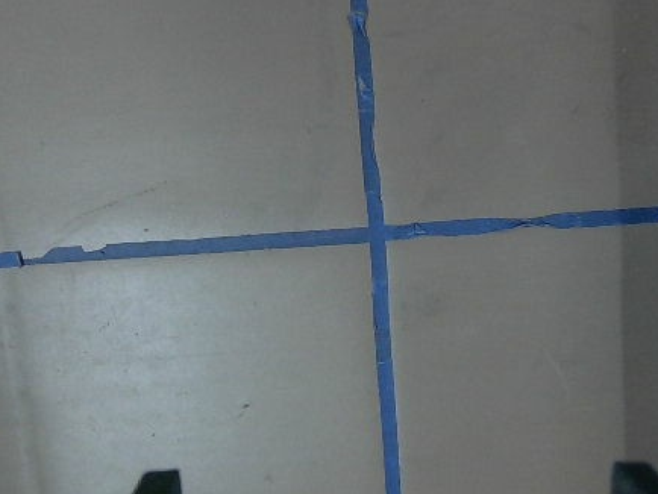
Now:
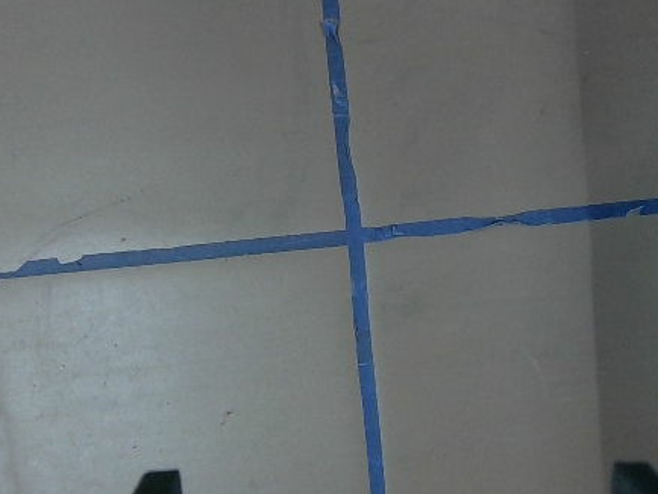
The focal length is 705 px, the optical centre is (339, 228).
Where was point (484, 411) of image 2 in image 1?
[504, 416]
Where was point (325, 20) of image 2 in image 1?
[352, 13]
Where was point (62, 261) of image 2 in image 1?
[87, 249]
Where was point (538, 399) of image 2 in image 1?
[561, 406]
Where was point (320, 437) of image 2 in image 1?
[337, 434]
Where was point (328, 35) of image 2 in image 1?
[355, 29]
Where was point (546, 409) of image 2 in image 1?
[569, 417]
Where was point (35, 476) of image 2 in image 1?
[57, 459]
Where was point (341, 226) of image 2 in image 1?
[364, 223]
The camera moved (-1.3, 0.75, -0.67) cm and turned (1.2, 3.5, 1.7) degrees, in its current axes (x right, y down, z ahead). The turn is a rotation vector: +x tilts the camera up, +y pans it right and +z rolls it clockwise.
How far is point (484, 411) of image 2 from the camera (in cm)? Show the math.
In image 1: (504, 416)
Lens distortion: small
With the camera's turn undone = (504, 416) rotated by (-1.2, -3.5, -1.7) degrees = (466, 425)
Parallax in x = 466 - 484 = -18 px
Pixels from centre = 466 - 339 = 127 px
Depth = (focal length × move right - pixels from centre × move ahead) / parallax = (705 × (-1.3) - 127 × (-0.67)) / (-18) = (-916.5 - (-85.09)) / (-18) = -831.41 / (-18) = 46.2 cm
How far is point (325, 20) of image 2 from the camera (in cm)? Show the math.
In image 1: (352, 13)
Lens distortion: small
With the camera's turn undone = (352, 13) rotated by (-1.2, -3.5, -1.7) degrees = (303, 29)
Parallax in x = 303 - 325 = -22 px
Pixels from centre = 303 - 339 = -36 px
Depth = (focal length × move right - pixels from centre × move ahead) / parallax = (705 × (-1.3) - (-36) × (-0.67)) / (-22) = (-916.5 - 24.12) / (-22) = -940.62 / (-22) = 42.8 cm
